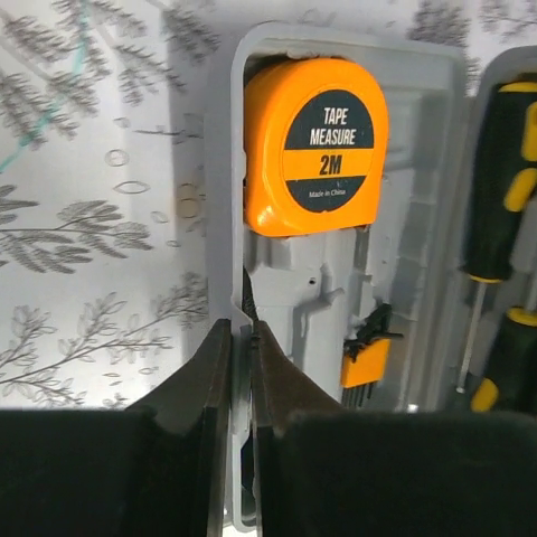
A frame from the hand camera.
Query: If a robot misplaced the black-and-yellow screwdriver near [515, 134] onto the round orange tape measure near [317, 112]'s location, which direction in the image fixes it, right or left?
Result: Right.
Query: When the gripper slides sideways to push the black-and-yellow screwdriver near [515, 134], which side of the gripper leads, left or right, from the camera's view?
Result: Right.
